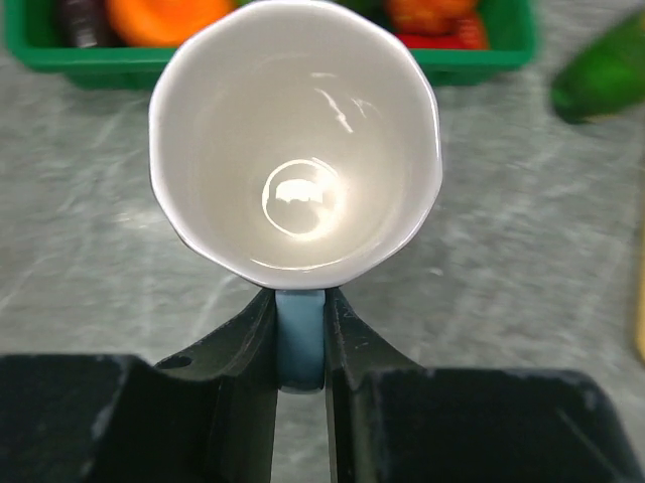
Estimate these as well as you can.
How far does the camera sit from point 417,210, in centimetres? 10.4 centimetres.
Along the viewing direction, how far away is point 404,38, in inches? 12.2 inches.
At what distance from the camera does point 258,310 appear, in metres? 0.109 metres.
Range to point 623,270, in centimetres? 35.8 centimetres.
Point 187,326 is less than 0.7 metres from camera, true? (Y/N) Y.
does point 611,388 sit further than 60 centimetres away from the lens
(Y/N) N.
